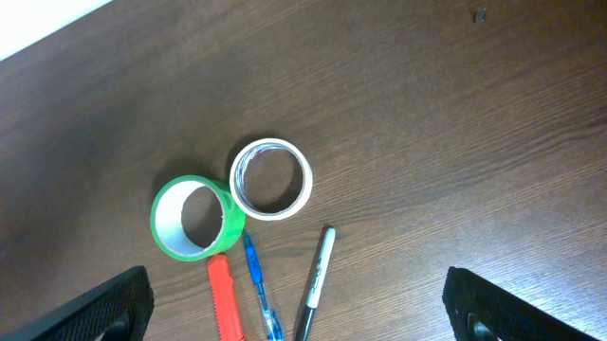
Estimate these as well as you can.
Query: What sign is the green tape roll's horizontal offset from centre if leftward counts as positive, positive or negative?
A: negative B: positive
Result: B: positive
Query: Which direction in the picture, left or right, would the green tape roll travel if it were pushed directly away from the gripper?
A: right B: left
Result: B: left
